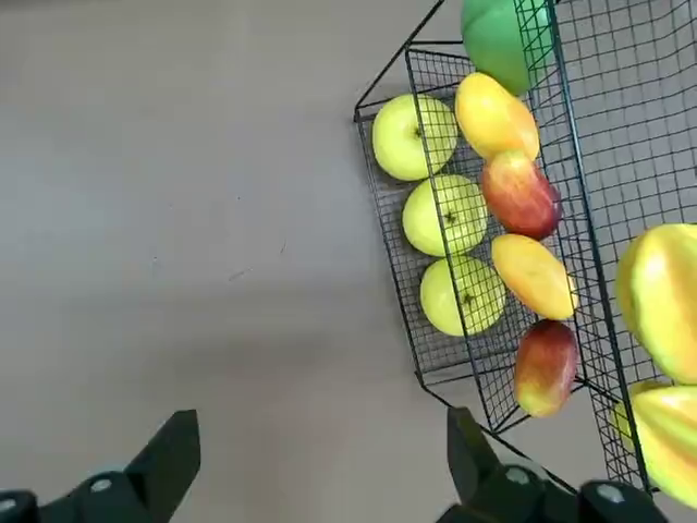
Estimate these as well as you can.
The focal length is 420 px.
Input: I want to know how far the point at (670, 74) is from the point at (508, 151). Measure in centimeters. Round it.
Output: around 41 cm
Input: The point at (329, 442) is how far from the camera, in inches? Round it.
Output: around 26 in
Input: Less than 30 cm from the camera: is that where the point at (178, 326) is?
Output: no
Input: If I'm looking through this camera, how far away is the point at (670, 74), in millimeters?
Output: around 616 mm
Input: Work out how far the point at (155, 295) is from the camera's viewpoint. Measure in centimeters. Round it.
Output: around 63 cm
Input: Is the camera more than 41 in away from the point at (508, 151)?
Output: no
